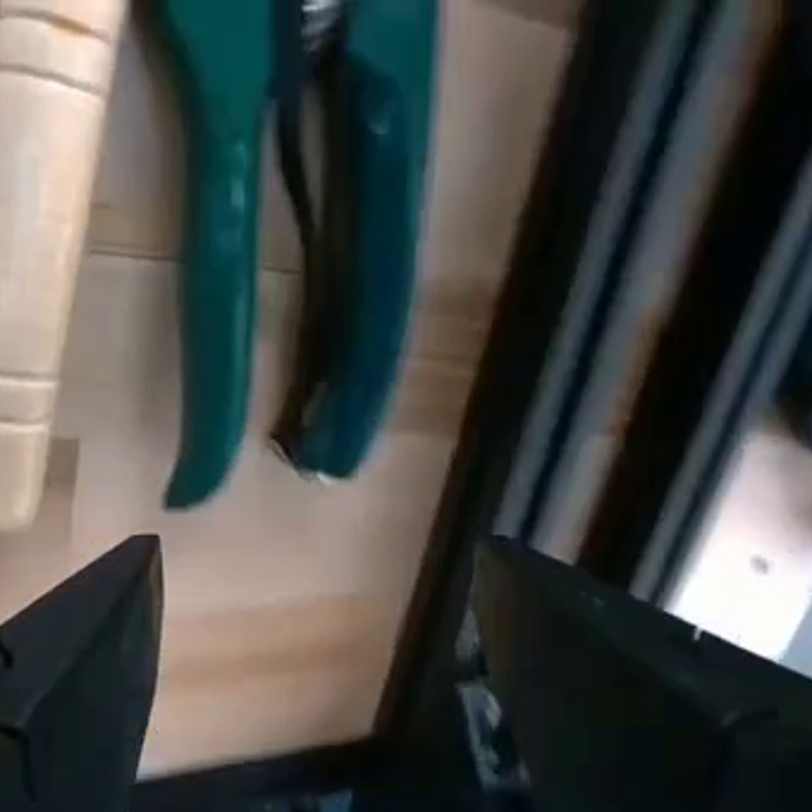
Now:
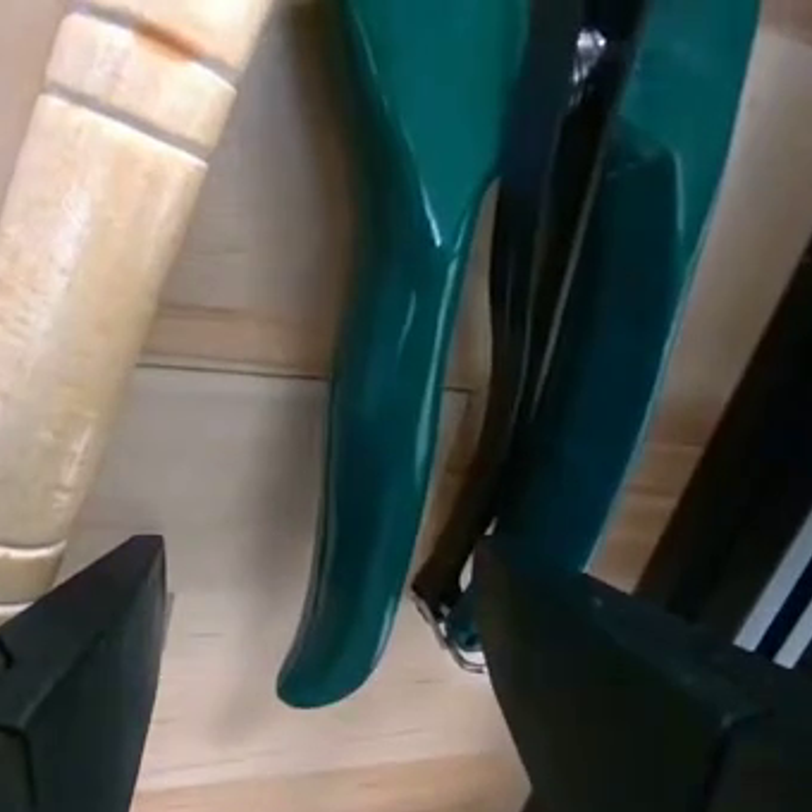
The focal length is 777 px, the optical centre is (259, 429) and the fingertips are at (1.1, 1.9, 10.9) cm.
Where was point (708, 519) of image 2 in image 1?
[494, 391]
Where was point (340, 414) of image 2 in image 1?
[190, 291]
